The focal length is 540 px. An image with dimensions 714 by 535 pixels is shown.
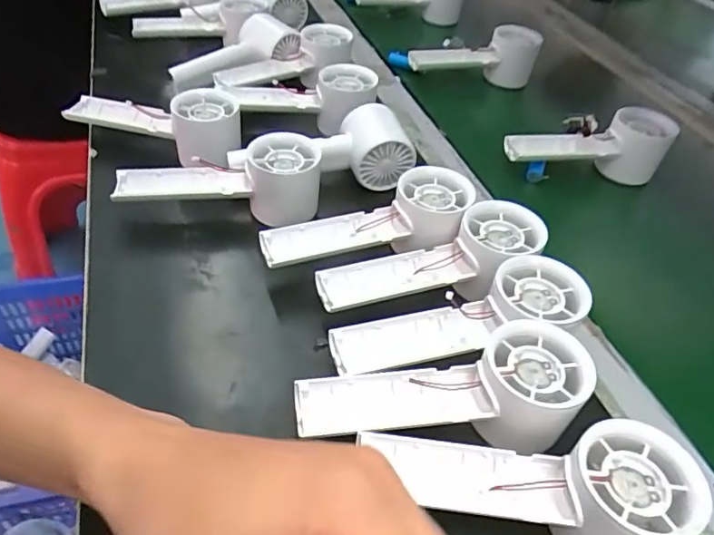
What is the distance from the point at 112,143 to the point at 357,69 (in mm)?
248

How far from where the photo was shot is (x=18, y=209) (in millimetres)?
1051

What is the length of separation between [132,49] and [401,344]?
527 mm

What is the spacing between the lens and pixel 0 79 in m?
0.898

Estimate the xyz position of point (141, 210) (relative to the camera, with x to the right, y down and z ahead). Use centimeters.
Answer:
(-17.9, -4.7, 44.3)

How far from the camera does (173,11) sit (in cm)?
66.0

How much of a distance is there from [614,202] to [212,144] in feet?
1.317

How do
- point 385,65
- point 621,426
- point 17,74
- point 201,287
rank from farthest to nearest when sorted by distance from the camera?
point 17,74
point 385,65
point 201,287
point 621,426

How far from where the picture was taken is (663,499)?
0.256 metres

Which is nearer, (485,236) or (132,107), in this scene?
(485,236)

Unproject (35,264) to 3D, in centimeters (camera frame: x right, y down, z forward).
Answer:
(-65.1, -0.7, 107.6)

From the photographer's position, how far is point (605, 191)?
553mm

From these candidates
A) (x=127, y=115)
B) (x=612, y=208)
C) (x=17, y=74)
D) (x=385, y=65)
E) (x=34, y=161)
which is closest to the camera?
(x=127, y=115)

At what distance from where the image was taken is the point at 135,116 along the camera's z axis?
1.537 feet

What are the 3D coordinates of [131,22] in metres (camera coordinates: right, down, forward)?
(-0.267, -0.289, 0.630)

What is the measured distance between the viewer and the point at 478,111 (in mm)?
752

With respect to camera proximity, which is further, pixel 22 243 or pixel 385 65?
pixel 22 243

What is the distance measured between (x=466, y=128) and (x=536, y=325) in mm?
539

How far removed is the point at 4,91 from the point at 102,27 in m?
0.389

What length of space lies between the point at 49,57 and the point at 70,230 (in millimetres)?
666

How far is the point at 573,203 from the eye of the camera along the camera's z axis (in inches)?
21.90

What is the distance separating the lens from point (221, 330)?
35.4 centimetres

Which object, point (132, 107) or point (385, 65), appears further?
point (385, 65)
